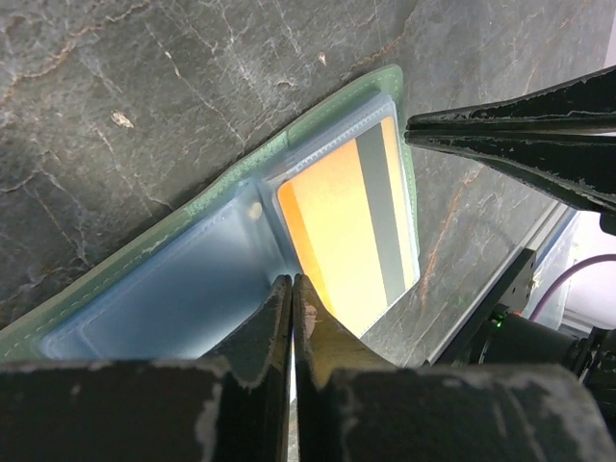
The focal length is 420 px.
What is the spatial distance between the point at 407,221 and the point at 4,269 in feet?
0.470

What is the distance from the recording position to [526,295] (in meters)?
0.412

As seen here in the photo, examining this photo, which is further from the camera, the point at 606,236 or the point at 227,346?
the point at 606,236

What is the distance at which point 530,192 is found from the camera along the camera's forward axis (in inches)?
14.04

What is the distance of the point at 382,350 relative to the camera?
0.784 ft

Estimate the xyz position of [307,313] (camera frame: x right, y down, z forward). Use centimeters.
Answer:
(0.0, 2.0, 10.3)

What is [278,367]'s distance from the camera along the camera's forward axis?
0.074 meters

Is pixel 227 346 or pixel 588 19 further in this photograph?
pixel 588 19

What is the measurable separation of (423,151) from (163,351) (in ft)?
0.498

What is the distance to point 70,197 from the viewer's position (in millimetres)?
97

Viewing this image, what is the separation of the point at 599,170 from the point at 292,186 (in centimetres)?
8.8

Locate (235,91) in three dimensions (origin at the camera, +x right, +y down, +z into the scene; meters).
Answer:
(-0.021, -0.041, 0.121)

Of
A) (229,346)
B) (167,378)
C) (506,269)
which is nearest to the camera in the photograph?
(167,378)

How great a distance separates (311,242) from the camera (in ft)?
0.479

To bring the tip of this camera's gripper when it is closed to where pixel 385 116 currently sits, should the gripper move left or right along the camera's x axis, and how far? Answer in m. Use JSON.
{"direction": "right", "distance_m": 0.034}

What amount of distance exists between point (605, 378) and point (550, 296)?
0.238 meters

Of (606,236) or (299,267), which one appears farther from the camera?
(606,236)

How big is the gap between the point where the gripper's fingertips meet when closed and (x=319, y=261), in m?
0.013

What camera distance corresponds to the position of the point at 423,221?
229 millimetres

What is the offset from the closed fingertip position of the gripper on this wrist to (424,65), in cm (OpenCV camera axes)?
(5.8, -9.3, 3.8)

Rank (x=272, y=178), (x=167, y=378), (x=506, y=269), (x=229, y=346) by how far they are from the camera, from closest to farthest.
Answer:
(x=167, y=378) < (x=229, y=346) < (x=272, y=178) < (x=506, y=269)

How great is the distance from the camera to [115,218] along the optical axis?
0.106 meters

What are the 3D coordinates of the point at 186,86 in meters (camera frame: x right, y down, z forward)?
(-0.032, -0.039, 0.110)

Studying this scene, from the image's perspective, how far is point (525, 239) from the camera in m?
0.385

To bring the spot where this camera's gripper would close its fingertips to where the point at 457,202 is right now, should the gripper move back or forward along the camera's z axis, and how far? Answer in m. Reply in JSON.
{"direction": "forward", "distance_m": 0.106}

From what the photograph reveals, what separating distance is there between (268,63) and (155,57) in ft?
0.120

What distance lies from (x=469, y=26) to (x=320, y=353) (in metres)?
0.194
